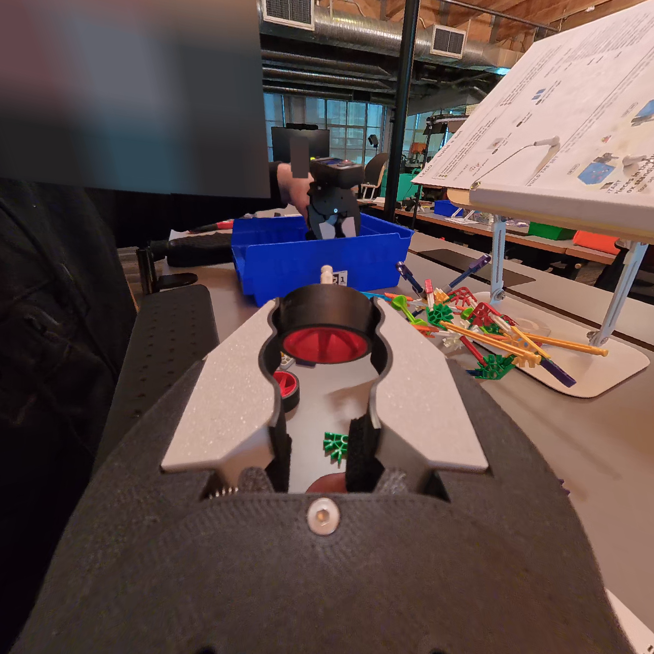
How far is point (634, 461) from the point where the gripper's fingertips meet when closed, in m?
0.28

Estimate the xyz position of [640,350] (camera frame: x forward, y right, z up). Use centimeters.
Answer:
(35.1, 40.1, -3.0)

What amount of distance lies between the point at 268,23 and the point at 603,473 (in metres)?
5.40

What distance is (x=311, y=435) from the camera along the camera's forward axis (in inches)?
9.35

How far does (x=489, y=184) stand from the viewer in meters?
0.34

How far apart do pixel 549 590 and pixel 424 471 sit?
25 mm

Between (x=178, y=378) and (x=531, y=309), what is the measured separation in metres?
0.51

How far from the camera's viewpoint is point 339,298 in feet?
0.36

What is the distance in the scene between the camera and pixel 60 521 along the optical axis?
0.21 meters

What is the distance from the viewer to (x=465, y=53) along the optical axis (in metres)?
4.67

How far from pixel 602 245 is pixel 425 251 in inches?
51.72

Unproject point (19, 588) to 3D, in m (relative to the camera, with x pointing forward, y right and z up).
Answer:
(0.175, -0.197, -0.167)

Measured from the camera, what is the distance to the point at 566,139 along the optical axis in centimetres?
31.5

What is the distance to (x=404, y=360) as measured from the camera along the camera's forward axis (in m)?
0.09

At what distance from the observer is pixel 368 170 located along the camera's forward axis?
3.18 m

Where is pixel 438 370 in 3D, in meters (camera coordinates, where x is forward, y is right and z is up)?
(0.088, 0.036, -0.014)

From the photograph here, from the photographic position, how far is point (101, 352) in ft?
0.92

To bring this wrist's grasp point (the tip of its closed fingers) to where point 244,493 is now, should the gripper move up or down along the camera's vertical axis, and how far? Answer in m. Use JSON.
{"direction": "down", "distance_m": 0.047}

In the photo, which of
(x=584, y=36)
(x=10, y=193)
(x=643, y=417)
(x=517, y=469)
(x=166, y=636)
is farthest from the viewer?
(x=584, y=36)

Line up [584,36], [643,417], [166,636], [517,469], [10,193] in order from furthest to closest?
[584,36]
[643,417]
[10,193]
[517,469]
[166,636]

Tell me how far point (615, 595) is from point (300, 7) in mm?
5447

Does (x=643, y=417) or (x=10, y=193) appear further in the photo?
(x=643, y=417)

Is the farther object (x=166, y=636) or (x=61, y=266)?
(x=61, y=266)

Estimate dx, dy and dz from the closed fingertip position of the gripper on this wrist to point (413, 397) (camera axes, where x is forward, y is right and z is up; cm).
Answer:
(-7.4, 2.4, -3.5)

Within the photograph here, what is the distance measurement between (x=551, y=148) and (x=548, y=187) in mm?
65

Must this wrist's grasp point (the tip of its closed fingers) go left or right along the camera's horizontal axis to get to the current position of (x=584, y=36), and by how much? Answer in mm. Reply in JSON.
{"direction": "right", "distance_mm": 349}

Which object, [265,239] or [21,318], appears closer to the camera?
[21,318]
